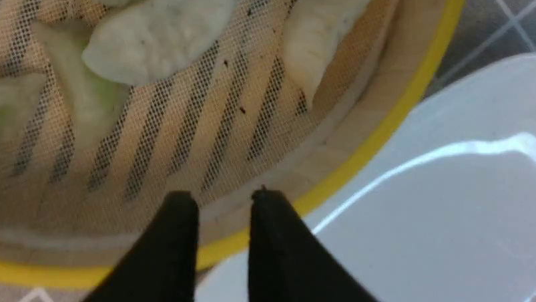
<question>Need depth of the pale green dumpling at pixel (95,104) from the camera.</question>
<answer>About 213mm.</answer>
